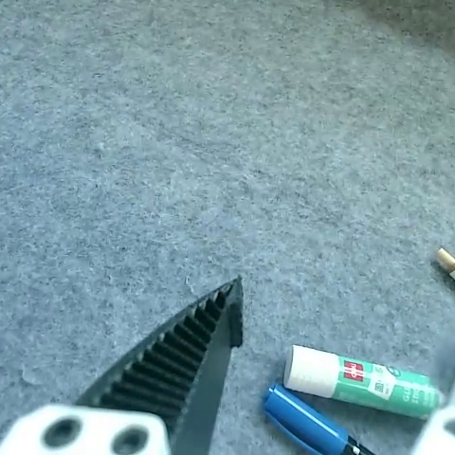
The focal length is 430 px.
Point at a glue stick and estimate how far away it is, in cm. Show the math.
Position in the image: (314, 372)
Edges: (358, 404), (368, 362)
Span in the image = sqrt((368 - 358)**2 + (404 - 362)**2) = 43 px
Real span ~ 1.9 cm
Depth = focal length * real span / span in the image = 430 * 1.9 / 43 = 19.0 cm
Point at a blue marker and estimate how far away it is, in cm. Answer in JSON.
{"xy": [314, 431], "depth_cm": 18.9}
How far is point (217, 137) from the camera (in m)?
0.274
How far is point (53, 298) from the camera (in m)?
0.213
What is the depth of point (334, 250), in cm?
24.4
